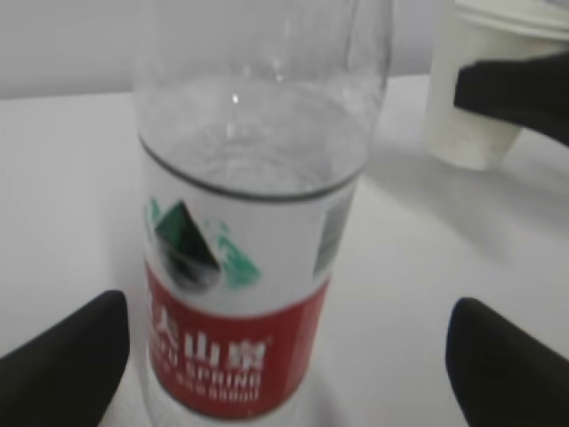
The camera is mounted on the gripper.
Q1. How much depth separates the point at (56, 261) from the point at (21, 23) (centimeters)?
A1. approximately 18.0 cm

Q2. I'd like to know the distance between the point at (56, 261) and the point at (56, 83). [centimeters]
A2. approximately 26.5 cm

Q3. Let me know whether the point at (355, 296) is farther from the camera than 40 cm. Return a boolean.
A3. false

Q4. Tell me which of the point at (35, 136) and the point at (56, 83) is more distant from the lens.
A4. the point at (56, 83)

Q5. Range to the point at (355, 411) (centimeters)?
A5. approximately 19.0 cm

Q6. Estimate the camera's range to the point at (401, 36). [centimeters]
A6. approximately 60.6 cm

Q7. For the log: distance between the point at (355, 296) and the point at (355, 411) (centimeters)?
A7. approximately 6.9 cm

